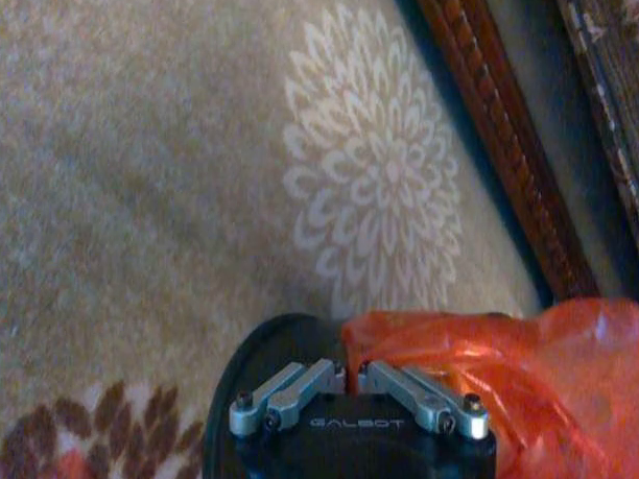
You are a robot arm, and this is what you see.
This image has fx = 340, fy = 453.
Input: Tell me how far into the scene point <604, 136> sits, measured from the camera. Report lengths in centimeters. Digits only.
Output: 46.8
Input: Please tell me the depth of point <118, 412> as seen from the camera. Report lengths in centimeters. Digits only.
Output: 30.0
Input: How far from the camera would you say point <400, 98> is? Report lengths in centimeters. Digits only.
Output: 60.1
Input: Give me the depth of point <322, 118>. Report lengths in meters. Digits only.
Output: 0.482
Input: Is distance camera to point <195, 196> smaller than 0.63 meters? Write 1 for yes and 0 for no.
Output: 1
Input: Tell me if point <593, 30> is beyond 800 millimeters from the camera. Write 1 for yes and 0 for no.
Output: 0
